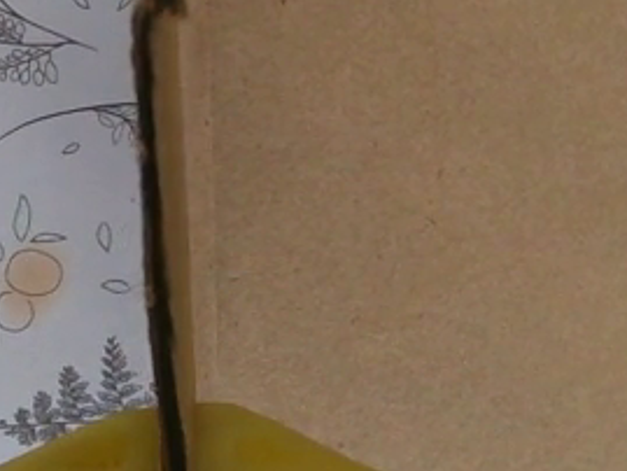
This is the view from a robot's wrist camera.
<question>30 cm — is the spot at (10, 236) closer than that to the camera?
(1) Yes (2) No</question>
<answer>(1)</answer>
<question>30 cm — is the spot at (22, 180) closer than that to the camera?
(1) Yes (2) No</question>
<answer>(1)</answer>
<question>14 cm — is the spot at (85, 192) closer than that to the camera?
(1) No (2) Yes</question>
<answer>(1)</answer>
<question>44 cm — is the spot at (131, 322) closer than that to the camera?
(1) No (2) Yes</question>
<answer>(2)</answer>
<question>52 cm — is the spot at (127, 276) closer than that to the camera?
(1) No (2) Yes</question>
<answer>(2)</answer>
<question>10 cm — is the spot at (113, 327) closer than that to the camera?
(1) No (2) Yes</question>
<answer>(1)</answer>
